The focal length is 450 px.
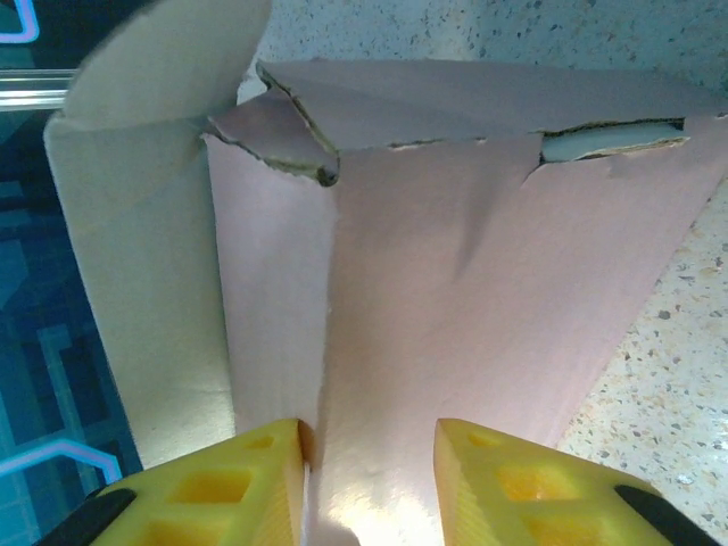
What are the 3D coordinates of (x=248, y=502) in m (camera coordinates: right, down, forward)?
(-0.016, 0.031, 0.061)

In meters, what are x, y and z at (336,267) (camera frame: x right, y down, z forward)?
(-0.004, -0.001, 0.067)

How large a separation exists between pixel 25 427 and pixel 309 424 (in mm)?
647

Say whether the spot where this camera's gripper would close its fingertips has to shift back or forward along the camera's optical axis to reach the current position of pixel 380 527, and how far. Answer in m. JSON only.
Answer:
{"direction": "forward", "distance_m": 0.021}

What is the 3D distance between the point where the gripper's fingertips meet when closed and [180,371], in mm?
47

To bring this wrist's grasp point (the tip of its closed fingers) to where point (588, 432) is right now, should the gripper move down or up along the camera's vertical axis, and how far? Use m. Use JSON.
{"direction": "down", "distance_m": 0.032}

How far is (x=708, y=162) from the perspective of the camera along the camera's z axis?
12.0 cm

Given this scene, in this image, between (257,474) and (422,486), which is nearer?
(257,474)

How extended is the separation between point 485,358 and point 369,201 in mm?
61

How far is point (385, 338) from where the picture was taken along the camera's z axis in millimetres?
81

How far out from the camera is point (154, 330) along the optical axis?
94 millimetres

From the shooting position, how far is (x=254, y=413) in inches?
4.14

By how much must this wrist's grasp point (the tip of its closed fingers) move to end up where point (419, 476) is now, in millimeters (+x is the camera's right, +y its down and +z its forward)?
(12, 17, 22)

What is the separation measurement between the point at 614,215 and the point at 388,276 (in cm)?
6.9

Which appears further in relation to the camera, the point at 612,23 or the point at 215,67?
the point at 612,23

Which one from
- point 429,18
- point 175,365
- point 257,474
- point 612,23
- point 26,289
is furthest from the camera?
point 26,289

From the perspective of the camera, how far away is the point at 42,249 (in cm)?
61.2

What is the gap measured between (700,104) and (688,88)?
0.042ft

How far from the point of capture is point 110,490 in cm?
6.4

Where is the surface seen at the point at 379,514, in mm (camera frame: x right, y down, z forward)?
(3, 59, 110)

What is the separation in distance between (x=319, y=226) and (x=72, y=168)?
0.147 feet

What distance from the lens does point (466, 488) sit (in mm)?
65

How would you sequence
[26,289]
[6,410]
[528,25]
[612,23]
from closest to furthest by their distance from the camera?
[612,23]
[528,25]
[6,410]
[26,289]

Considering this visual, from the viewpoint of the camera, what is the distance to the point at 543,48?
6.48 inches

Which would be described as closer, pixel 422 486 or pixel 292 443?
pixel 292 443

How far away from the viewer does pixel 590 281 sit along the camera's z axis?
124mm

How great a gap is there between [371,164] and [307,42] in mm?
280
